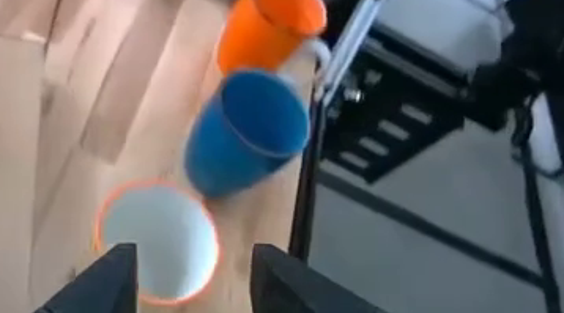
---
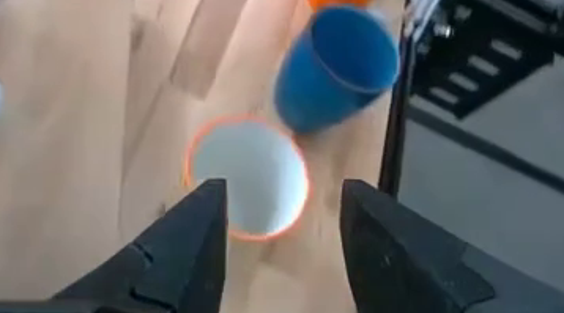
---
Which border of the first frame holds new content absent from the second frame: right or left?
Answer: Right.
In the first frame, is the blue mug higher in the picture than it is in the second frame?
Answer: No.
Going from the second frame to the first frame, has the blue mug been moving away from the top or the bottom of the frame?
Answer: The top.
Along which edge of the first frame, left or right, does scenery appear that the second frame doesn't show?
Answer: Right.
